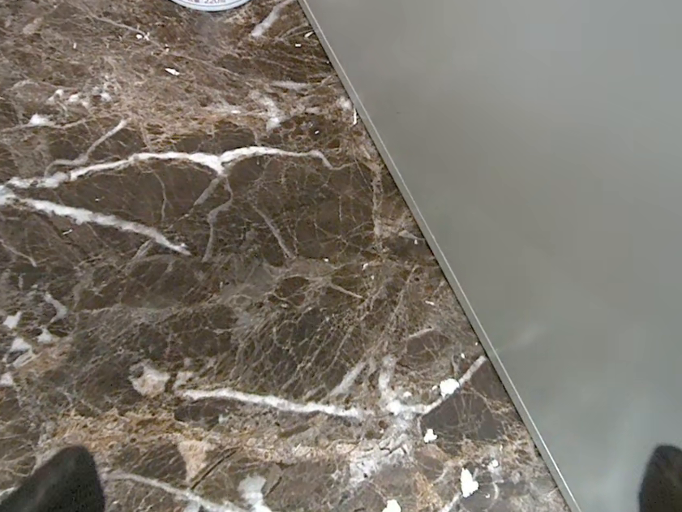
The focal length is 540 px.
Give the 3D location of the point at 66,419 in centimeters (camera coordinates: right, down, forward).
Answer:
(-11.5, 6.2, 24.7)

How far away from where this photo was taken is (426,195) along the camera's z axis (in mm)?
271

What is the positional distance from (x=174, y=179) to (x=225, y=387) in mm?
99

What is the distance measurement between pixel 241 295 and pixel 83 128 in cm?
11.5

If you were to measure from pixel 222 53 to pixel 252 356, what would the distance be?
15.9 centimetres

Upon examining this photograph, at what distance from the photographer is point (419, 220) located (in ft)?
0.955

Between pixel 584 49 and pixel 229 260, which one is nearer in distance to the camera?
pixel 584 49

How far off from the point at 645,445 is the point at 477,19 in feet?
0.500

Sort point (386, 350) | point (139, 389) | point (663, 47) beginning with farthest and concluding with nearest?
point (386, 350)
point (139, 389)
point (663, 47)

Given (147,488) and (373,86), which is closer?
(147,488)

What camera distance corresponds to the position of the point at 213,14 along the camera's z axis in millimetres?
310

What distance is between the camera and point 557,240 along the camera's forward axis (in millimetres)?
194

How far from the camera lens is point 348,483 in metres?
0.256

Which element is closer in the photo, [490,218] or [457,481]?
[490,218]

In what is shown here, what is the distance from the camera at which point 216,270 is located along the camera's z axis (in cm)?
27.2

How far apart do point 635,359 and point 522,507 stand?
111 millimetres

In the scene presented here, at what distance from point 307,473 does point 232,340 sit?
0.210 feet

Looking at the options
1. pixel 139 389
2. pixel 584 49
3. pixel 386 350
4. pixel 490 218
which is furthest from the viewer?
pixel 386 350

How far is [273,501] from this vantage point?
0.250 m

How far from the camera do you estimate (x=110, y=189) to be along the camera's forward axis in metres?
0.274

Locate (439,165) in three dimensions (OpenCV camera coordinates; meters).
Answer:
(0.046, -0.040, 0.249)

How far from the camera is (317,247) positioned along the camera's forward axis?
11.12 inches

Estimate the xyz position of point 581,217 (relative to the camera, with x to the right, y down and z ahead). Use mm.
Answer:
(80, -13, 178)
